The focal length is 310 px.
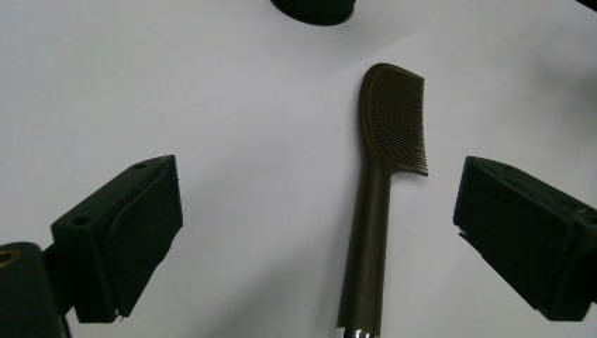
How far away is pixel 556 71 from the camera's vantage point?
0.31 meters

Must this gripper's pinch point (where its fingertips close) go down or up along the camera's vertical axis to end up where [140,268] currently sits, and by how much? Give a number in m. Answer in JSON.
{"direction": "down", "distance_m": 0.022}

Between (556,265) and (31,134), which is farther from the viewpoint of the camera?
(31,134)

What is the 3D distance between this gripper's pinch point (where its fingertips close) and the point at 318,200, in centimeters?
6.9

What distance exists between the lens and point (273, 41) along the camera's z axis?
245 millimetres

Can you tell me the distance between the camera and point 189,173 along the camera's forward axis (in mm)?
171

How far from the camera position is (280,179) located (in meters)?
0.18

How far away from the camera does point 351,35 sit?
0.888ft

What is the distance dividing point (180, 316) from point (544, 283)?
0.13 metres

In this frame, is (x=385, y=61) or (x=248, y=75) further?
(x=385, y=61)

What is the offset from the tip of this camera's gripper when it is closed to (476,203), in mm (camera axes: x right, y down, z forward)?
(40, 8, -27)

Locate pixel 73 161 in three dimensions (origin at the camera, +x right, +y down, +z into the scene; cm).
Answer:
(-11.9, -0.4, 16.1)

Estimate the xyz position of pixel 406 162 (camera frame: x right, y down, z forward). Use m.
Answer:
(0.070, -0.004, 0.199)

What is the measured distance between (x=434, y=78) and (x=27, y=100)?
29.0 centimetres

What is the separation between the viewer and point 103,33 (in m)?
0.21

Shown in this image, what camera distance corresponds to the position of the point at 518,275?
0.07 m

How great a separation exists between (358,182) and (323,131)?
0.139 ft

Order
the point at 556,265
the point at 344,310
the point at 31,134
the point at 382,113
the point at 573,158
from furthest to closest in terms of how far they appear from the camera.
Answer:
the point at 573,158, the point at 382,113, the point at 31,134, the point at 344,310, the point at 556,265

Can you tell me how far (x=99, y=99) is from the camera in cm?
18.4

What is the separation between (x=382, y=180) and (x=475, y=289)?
0.08 m

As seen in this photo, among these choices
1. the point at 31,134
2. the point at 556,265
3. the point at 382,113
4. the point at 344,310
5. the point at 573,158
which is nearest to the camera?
the point at 556,265

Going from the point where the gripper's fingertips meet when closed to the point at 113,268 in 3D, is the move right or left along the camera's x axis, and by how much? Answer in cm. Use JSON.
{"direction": "left", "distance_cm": 4.8}

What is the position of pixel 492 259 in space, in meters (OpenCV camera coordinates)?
(0.052, 0.024, 0.081)

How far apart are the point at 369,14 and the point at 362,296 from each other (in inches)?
10.38

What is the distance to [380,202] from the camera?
169 millimetres

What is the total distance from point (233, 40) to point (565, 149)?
0.28 meters

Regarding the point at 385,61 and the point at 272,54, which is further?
the point at 385,61
